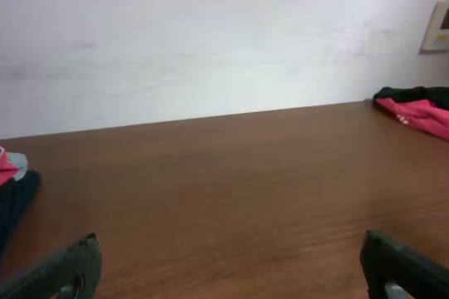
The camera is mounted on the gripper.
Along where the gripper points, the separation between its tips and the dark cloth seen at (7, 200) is 7.2 in.
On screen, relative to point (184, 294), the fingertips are higher.
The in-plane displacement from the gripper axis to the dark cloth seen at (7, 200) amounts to 10.3 in to the left and 4.6 in down.
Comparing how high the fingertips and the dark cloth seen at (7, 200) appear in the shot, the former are lower.
